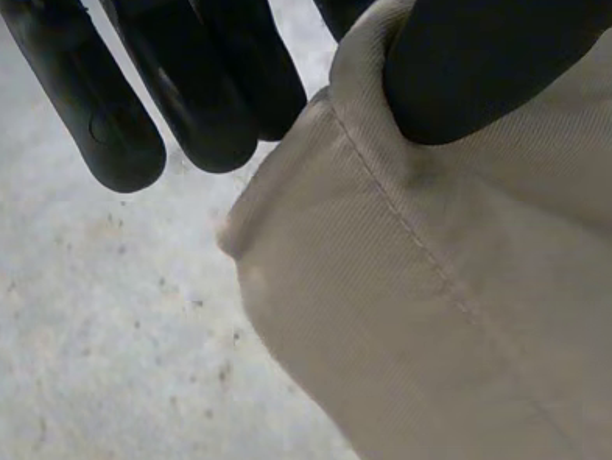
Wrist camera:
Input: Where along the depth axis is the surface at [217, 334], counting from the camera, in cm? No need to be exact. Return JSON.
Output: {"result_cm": 63}
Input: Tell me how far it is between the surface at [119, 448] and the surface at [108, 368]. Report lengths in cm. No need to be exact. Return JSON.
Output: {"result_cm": 9}
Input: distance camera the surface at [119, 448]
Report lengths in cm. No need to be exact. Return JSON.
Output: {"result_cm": 59}
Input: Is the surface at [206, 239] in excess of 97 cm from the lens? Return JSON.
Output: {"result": false}
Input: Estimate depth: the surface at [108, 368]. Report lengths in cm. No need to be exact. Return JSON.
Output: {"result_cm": 64}
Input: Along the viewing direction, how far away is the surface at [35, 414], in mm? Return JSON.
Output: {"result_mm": 635}
